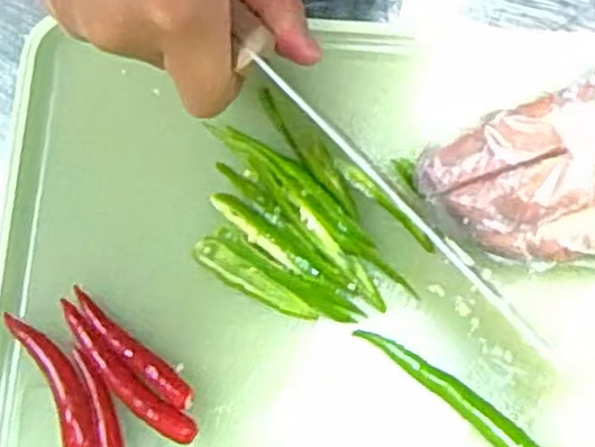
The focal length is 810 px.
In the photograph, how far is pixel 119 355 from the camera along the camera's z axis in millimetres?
332

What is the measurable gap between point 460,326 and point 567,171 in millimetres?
88

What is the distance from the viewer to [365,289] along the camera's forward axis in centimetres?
34.2

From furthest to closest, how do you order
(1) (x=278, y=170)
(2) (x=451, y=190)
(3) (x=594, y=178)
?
(1) (x=278, y=170) → (2) (x=451, y=190) → (3) (x=594, y=178)

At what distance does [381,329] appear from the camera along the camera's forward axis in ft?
1.12

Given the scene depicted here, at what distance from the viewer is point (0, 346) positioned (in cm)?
33.9

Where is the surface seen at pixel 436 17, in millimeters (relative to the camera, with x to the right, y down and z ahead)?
(65, -97, 382)

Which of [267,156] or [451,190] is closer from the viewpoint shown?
[451,190]

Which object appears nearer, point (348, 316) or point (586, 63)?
point (348, 316)

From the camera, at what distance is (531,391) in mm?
335

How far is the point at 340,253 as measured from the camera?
342mm

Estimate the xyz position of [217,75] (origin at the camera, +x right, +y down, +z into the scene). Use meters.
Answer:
(-0.028, -0.052, 0.284)

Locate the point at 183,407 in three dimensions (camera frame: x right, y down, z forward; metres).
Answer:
(-0.046, 0.074, 0.328)

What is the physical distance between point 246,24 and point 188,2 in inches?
1.14

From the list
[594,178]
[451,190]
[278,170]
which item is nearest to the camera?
[594,178]

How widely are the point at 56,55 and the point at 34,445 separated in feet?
0.56

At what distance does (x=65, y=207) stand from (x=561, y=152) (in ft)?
0.68

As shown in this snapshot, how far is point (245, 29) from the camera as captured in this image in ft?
0.93

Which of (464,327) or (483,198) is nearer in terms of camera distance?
(483,198)

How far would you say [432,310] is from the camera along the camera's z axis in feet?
1.12

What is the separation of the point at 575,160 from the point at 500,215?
33 millimetres

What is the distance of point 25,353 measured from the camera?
1.111 ft

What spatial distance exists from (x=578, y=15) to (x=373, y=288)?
0.16 meters
